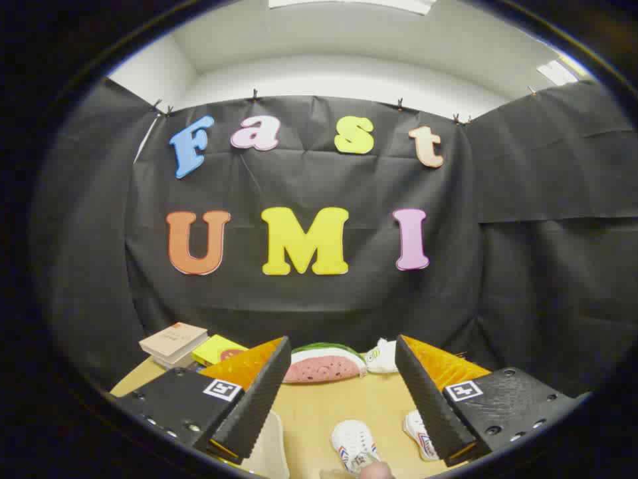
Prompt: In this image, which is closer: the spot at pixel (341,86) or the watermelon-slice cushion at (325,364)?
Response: the watermelon-slice cushion at (325,364)

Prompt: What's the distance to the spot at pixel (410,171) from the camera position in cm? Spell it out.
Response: ninety-three centimetres

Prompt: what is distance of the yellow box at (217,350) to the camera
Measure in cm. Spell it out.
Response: fifty-seven centimetres

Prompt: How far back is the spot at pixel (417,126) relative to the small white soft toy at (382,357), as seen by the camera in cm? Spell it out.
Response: forty centimetres

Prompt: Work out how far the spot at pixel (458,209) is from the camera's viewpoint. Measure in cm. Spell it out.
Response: eighty-nine centimetres

